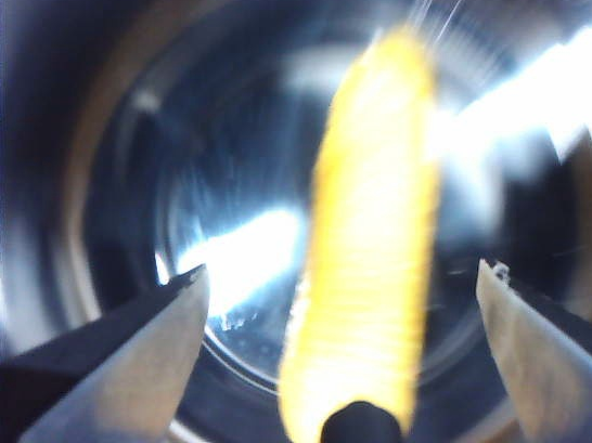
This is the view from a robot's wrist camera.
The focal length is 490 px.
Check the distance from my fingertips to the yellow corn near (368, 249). The fingertips are 1.3 centimeters from the yellow corn near (368, 249).
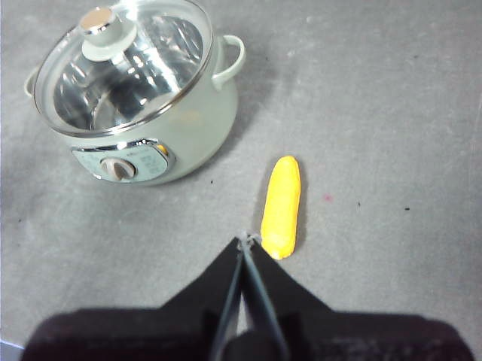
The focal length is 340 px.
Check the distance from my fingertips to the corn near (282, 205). The fingertips are 26.4 centimeters from the corn near (282, 205).
